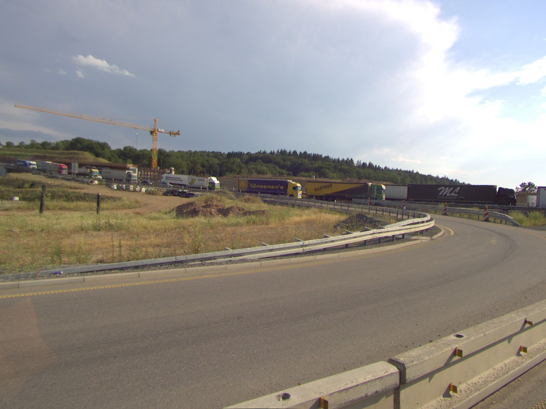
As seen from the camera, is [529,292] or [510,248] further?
[510,248]

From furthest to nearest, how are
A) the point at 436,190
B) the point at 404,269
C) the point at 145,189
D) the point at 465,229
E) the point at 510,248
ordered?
1. the point at 145,189
2. the point at 436,190
3. the point at 465,229
4. the point at 510,248
5. the point at 404,269

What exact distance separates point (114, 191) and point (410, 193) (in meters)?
58.1

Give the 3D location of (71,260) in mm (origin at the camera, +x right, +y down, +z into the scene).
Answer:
(-4869, 1312, 7954)

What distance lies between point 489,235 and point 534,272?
35.3ft

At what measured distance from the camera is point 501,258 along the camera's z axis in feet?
33.6

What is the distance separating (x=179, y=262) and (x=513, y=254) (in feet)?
34.8

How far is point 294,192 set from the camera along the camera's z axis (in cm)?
7567

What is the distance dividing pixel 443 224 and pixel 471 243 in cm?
1219

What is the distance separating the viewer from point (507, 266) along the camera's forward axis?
8.99 meters

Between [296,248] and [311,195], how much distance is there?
61016 millimetres

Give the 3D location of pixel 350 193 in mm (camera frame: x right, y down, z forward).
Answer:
(15173, -2040, 66950)

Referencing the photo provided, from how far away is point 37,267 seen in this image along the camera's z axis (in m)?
6.73

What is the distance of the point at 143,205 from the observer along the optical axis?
148 ft

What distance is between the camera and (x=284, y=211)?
2784 cm

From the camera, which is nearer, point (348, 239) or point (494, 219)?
point (348, 239)

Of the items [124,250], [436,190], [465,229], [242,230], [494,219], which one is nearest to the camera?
[124,250]

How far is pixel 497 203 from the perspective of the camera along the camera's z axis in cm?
5473

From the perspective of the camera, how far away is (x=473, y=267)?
8775 millimetres

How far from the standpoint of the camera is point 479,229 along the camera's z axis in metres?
21.5

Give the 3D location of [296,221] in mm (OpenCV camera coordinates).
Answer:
(1714, 1216, 25030)

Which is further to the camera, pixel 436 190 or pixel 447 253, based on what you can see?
pixel 436 190

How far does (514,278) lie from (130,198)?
4875 cm
